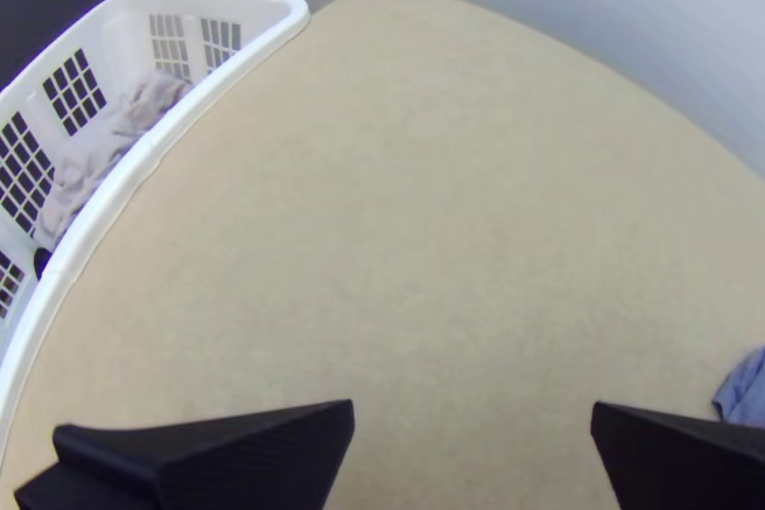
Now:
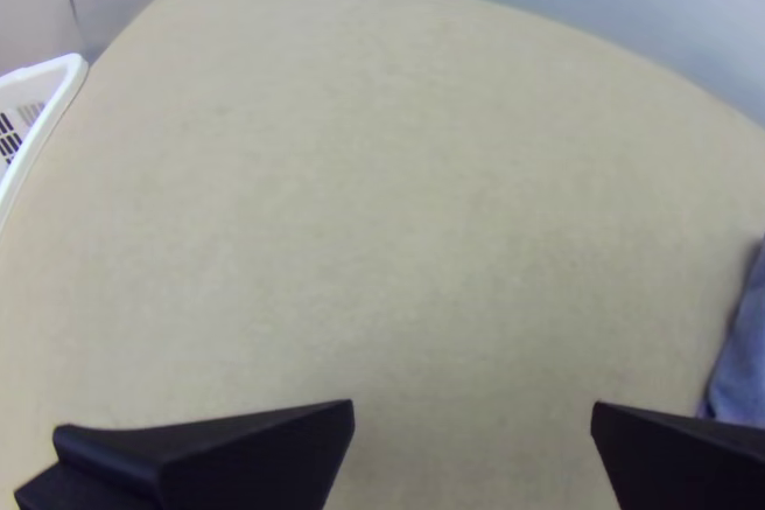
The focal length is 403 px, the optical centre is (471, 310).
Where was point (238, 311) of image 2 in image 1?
[478, 245]
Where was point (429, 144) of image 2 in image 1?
[606, 181]
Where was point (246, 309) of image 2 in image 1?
[485, 246]
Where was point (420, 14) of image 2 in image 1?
[594, 83]
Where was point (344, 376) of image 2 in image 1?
[549, 309]
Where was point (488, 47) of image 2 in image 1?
[639, 124]
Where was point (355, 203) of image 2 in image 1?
[561, 204]
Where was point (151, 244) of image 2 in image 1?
[402, 175]
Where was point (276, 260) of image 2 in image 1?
[509, 222]
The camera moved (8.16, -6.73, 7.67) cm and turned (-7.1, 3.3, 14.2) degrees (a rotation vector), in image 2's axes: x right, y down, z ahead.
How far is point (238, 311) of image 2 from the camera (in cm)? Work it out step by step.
In image 1: (478, 245)
Lens distortion: too large to triangulate
Depth by eye ≈ 15.9 cm
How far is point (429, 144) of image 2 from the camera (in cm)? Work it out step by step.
In image 1: (606, 181)
Lens distortion: too large to triangulate
Depth by eye ≈ 21.1 cm
